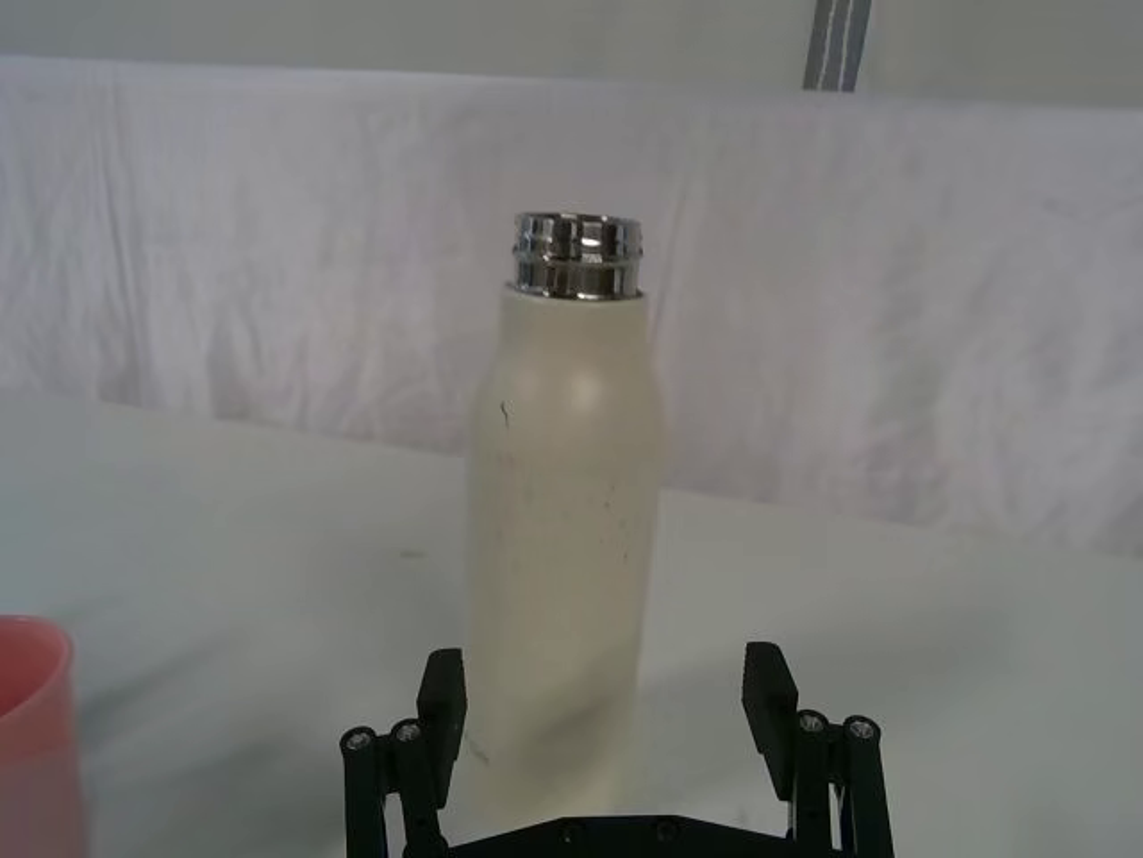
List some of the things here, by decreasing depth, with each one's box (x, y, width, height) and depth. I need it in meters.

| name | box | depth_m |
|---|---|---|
| white cloth | [0, 57, 1143, 497] | 0.554 |
| pink plastic cup | [0, 617, 86, 241] | 0.220 |
| cream metal bottle | [466, 214, 198, 610] | 0.203 |

